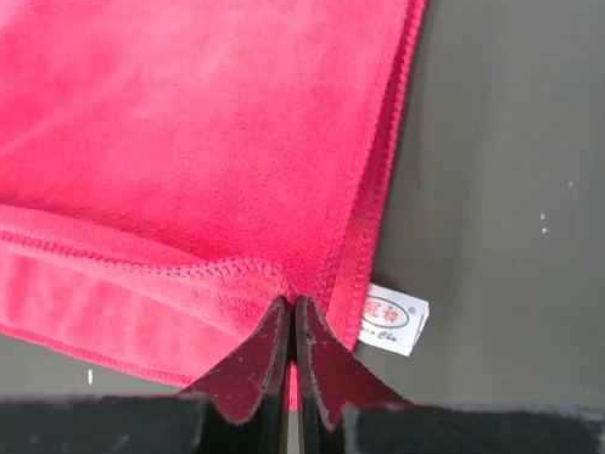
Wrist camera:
How far do you reckon pixel [207, 201] is from the white label at [392, 319]? Report lengths in centimeters.
Taking depth into account, pixel [207, 201] and the white label at [392, 319] are 10.2 cm apart.
From the camera's point of view, how much farther is pixel [527, 112] than pixel [244, 360]? Report lengths in centimeters.
Relative to the camera, pixel [527, 112] is deeper than pixel [244, 360] by 9.1 cm.
Pixel [276, 127] is how far from the camera? Report lengths in centimeters.
The distance between the lens and pixel [276, 127] is 22.1 cm.
Depth-wise, which is further back, pixel [207, 201] or pixel [315, 394]?
Of the pair pixel [207, 201] and pixel [315, 394], the one farther out is pixel [207, 201].
I'd like the distance from the camera to the white label at [392, 319]. Report lengths in centimeters.
Relative to the camera, the white label at [392, 319] sits at a depth of 20.1 cm.
how far is pixel [527, 112] from pixel [244, 360] in real life
Report lengths in centimeters.
The estimated distance from pixel [527, 112] to pixel [244, 360] is 15.1 cm.
Give the depth of pixel [559, 213] relative to the camera. Report lengths in centimeters.
In camera coordinates, pixel [559, 213] has a depth of 17.8 cm.
